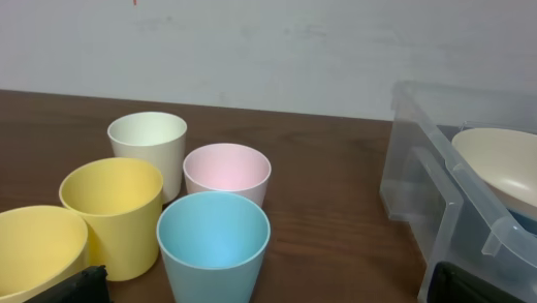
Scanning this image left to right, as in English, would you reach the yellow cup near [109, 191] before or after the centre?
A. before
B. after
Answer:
A
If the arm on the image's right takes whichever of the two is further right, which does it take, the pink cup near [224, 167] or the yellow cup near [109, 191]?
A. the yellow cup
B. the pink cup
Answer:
B
